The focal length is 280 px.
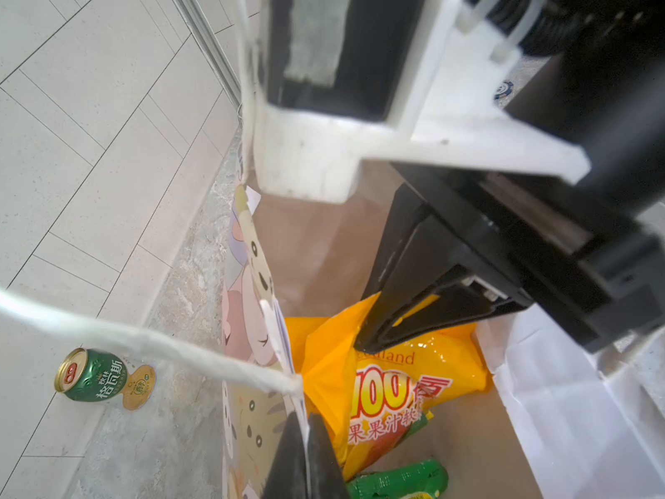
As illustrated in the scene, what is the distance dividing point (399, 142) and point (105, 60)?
2.052 feet

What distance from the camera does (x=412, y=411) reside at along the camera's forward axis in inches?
6.74

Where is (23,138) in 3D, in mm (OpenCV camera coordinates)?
(-430, -147, 347)

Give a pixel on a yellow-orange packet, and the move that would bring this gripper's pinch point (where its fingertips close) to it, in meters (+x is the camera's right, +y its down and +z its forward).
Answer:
(389, 379), offset (0.044, 0.015, 0.072)

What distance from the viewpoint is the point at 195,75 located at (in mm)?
628

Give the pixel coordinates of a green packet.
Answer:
(402, 479)

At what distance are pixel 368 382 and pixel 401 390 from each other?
2.5 centimetres

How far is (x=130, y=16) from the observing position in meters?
0.492

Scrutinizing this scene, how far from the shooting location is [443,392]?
0.586ft

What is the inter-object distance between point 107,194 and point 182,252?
0.160 meters

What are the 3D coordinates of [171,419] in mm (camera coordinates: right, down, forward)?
(-234, 230, 366)

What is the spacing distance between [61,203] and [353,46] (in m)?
0.535

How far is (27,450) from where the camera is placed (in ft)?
1.084

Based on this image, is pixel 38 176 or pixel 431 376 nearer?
pixel 431 376

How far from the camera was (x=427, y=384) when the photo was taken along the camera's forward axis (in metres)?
0.176

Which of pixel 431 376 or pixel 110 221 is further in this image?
pixel 110 221

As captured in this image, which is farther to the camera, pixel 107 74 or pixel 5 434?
pixel 107 74

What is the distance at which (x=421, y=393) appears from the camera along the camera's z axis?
0.574 ft

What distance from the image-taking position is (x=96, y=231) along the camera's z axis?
0.427m

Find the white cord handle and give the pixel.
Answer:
[109,333]
